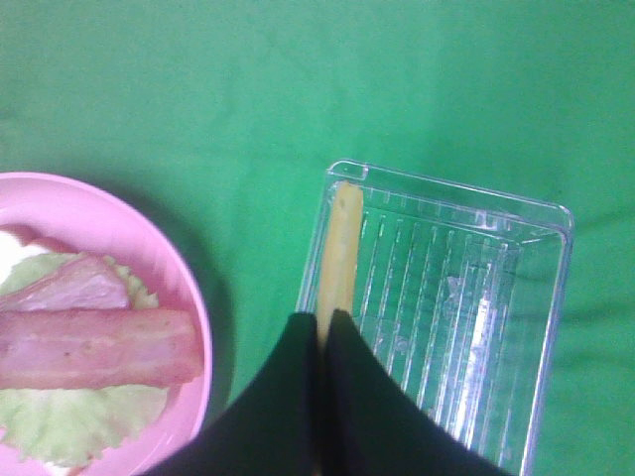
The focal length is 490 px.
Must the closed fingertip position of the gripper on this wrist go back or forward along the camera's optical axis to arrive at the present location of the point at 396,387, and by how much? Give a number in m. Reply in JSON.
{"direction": "back", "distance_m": 0.035}

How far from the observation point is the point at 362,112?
1.010 ft

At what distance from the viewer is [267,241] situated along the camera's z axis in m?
0.30

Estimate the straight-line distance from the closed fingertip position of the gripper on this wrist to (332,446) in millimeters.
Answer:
32

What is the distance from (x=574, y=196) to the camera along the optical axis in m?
0.31

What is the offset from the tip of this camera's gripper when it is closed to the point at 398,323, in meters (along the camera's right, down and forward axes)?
(0.049, 0.032, 0.181)

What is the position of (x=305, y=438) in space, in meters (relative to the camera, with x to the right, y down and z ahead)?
(-0.002, 0.030, 0.069)

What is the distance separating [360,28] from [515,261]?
17.2cm

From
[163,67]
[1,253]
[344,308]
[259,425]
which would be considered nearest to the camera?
[259,425]

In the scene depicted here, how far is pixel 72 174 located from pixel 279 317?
0.15 metres

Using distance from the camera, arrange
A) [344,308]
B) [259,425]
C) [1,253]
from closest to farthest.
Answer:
1. [259,425]
2. [344,308]
3. [1,253]

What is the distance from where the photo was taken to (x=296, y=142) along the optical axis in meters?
0.31

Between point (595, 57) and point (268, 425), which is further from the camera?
point (595, 57)

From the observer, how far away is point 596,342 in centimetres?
30.1

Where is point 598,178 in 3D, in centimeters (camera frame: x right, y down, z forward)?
(17.2, -2.5, 30.7)

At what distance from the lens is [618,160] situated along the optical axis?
30.8 centimetres

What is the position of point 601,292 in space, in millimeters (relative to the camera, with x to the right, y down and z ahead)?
(172, 44, 303)

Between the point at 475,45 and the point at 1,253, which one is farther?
the point at 475,45

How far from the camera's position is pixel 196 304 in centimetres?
26.8

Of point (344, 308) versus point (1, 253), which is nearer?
point (344, 308)

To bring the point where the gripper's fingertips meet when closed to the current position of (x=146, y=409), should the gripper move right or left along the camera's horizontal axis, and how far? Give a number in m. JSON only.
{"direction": "left", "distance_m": 0.094}

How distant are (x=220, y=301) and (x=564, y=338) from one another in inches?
8.19

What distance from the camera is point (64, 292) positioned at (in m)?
0.27

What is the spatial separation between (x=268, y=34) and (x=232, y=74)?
0.03 m

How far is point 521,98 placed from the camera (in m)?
0.31

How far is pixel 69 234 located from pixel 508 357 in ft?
0.89

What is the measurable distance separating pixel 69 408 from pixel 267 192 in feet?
0.53
